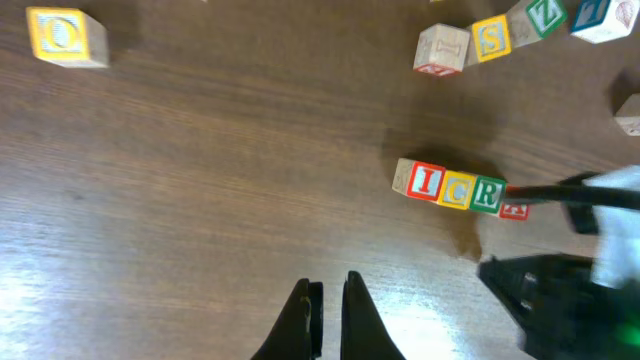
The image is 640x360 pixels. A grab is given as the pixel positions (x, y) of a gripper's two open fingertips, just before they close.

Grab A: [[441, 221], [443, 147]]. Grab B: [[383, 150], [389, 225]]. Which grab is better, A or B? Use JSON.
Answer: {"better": "A", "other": "slips"}

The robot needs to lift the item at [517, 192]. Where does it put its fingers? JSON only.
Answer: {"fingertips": [[436, 220], [465, 151]]}

